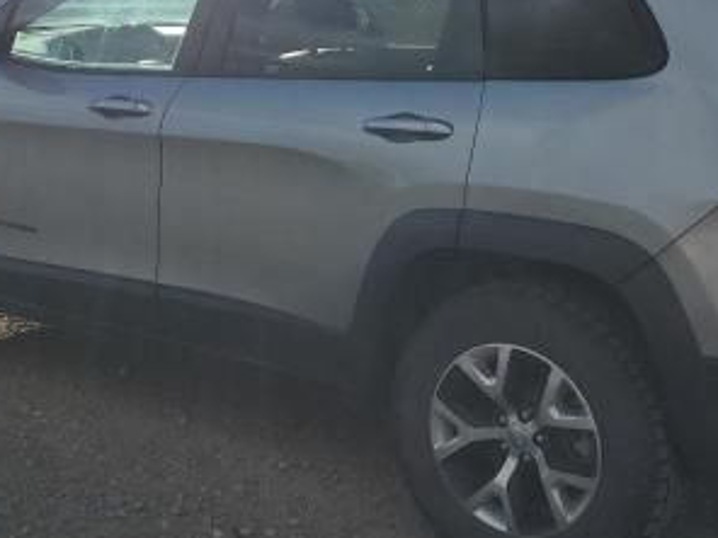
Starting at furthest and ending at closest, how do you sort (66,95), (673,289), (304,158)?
(66,95)
(304,158)
(673,289)

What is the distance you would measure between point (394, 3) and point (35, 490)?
1769 millimetres

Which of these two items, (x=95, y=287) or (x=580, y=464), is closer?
(x=580, y=464)

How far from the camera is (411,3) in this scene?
332cm

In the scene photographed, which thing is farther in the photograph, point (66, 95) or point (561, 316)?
point (66, 95)

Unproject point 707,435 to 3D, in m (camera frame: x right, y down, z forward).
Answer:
(0.81, 0.39, 2.82)

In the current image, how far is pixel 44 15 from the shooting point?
13.7ft

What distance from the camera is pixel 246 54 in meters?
3.60

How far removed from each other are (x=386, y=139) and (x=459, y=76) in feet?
0.82

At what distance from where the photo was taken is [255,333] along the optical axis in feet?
11.8

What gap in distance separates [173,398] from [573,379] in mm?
1874

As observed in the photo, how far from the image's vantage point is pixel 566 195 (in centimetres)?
287

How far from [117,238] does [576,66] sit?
5.40ft

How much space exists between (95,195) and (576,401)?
173 centimetres

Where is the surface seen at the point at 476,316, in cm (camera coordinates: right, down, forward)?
(30, 12, 309)

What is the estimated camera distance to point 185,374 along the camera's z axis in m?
4.60

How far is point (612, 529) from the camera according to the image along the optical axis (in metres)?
2.96

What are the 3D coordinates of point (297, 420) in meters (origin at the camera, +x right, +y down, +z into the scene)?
(-0.21, 0.52, 4.23)

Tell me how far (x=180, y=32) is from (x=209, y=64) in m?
0.18

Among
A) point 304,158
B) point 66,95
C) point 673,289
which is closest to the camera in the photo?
point 673,289

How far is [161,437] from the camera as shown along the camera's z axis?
13.3ft

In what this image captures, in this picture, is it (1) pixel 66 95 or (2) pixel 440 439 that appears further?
(1) pixel 66 95

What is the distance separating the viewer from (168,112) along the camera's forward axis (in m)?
3.67
